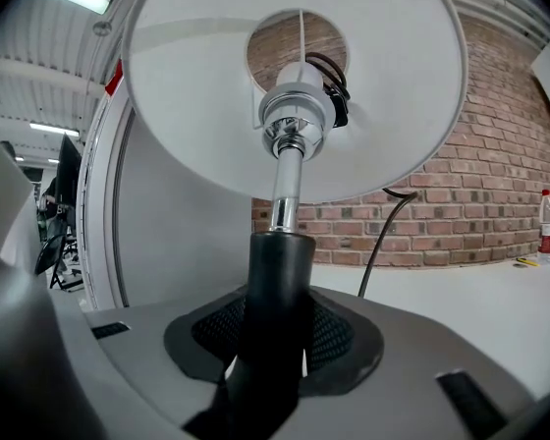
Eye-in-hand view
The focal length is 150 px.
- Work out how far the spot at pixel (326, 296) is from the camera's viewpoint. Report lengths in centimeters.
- 7.9cm
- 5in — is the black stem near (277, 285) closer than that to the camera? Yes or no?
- yes
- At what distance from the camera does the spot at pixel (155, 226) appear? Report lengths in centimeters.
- 28.6cm
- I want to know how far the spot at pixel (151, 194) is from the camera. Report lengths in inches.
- 10.8in
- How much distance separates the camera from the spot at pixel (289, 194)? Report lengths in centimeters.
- 9.1cm
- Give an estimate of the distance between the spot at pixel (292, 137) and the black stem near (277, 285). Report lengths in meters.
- 0.095m
